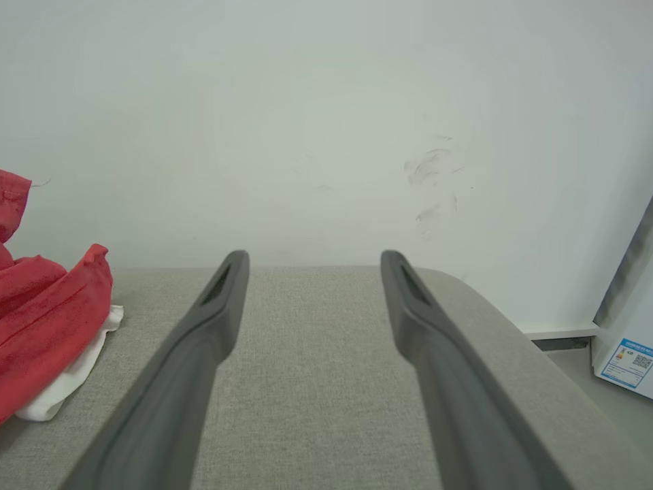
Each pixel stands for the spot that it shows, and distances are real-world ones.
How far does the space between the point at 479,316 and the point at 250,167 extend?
0.412m

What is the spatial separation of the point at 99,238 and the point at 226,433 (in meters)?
0.499

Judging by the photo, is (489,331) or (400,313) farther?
(489,331)

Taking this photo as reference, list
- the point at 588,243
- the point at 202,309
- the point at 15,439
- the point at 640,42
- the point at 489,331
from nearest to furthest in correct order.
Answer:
the point at 202,309
the point at 15,439
the point at 489,331
the point at 640,42
the point at 588,243

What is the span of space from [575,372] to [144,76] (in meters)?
1.105

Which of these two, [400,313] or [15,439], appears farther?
[15,439]

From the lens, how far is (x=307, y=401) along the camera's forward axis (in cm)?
25.6

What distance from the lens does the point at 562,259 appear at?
760mm

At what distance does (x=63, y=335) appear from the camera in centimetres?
24.4

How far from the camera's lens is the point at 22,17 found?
423 mm

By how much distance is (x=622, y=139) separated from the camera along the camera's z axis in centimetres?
65.2

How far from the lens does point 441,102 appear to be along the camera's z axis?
22.24 inches

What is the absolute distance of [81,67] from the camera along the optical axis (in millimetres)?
460

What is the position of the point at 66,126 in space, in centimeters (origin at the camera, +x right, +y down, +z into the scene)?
(-40.7, -18.6, 48.8)

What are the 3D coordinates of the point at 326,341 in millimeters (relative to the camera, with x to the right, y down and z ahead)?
(1, 93, 320)

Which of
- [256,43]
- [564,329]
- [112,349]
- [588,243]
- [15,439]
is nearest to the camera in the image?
[15,439]

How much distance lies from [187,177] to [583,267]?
88.6 cm

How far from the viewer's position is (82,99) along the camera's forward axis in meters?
0.477

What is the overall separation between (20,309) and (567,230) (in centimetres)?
90.1

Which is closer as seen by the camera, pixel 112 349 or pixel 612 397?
pixel 112 349

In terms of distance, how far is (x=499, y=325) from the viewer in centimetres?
39.0

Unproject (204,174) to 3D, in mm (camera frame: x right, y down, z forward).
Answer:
(-207, -121, 553)

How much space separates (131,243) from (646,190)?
1.061 m
